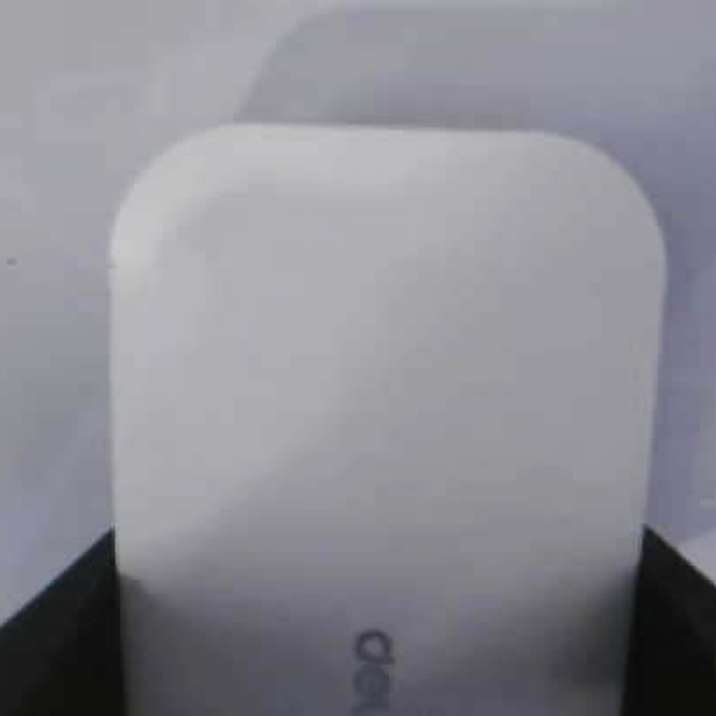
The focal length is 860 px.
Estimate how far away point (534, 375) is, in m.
0.10
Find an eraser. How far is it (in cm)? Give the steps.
Pixel: (386, 460)
Opposite edges: (114, 487), (646, 487)
Size in the image = 646 - 114 = 532 px
Physical size ≈ 6.0 cm
Distance from the camera = focal length · physical size / size in the image = 860 · 6.0 / 532 = 9.7 cm
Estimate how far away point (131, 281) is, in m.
0.09
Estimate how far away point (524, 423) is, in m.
0.10
